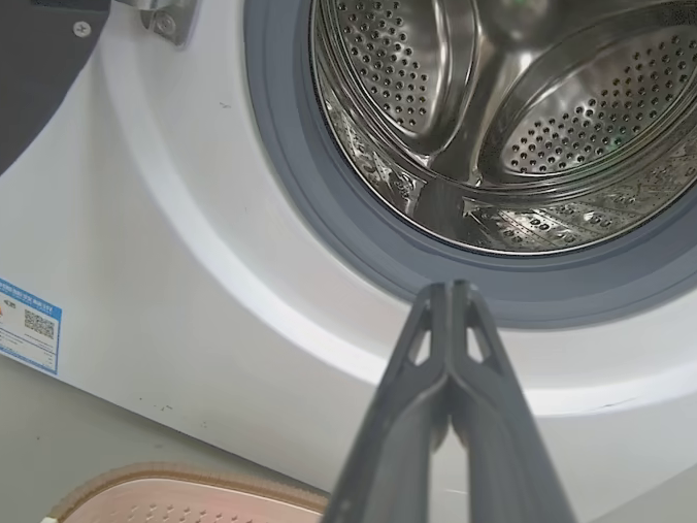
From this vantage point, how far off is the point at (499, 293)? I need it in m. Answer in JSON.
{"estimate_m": 0.378}

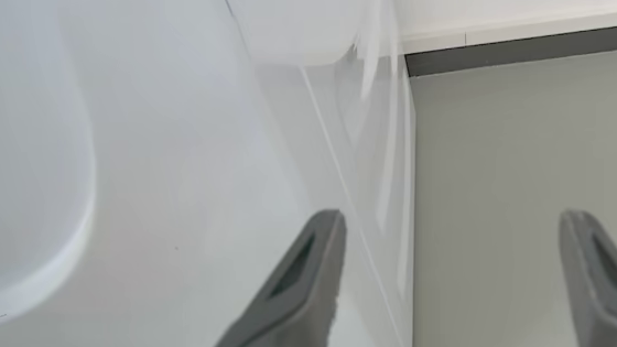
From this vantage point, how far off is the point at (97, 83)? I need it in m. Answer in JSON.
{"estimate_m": 0.255}

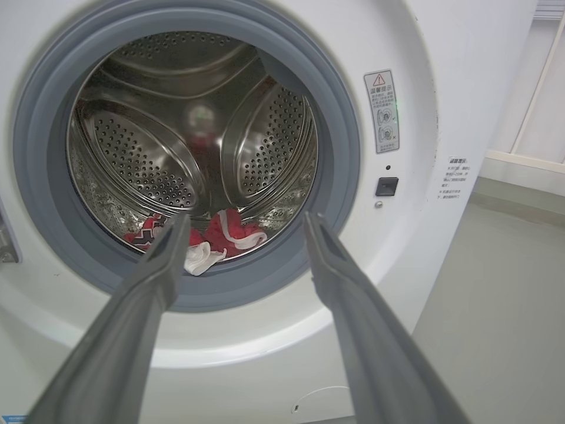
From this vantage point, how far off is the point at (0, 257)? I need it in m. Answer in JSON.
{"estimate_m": 0.271}

